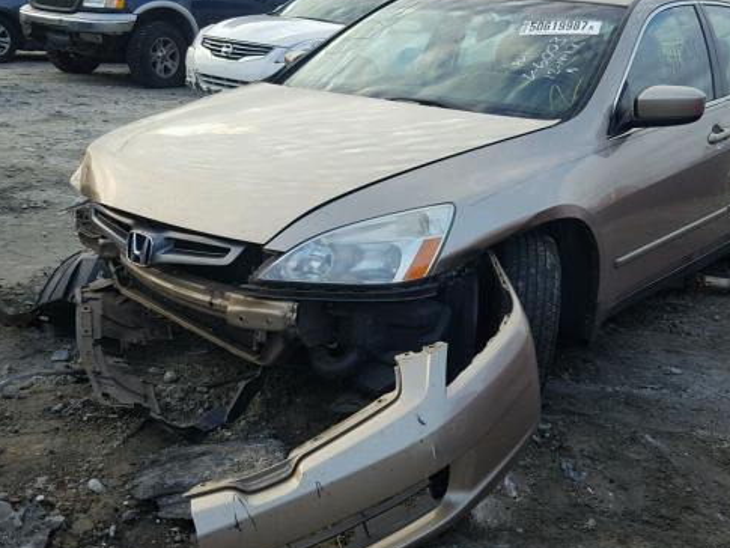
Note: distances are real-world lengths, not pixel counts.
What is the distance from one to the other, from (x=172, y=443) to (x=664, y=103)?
2.12m

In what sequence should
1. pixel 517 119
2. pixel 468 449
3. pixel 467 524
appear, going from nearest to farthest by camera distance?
pixel 468 449 < pixel 467 524 < pixel 517 119

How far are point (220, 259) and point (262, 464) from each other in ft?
2.09

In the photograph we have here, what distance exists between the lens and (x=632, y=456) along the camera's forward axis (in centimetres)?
308

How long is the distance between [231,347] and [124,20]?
9236mm

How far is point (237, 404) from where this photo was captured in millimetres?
2941

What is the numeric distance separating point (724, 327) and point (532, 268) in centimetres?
187

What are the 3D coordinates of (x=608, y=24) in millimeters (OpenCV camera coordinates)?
(1003, -1025, 3680)

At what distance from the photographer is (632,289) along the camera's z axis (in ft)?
11.9

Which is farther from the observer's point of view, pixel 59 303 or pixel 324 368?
pixel 59 303

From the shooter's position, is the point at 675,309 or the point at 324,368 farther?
the point at 675,309

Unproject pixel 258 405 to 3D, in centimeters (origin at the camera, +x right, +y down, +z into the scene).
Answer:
(-37, 46, 318)

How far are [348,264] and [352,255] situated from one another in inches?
1.2

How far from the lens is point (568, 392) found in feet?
11.6

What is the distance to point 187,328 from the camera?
9.79 feet

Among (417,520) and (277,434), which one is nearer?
(417,520)

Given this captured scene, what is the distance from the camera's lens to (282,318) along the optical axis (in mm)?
2565

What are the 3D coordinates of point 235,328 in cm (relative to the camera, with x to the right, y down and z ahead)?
(-40, 17, 281)

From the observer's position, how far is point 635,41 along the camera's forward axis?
12.0ft

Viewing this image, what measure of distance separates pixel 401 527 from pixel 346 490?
279mm

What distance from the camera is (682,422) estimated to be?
11.0ft

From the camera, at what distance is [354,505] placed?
210 centimetres

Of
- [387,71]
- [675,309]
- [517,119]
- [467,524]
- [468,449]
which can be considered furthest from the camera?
[675,309]
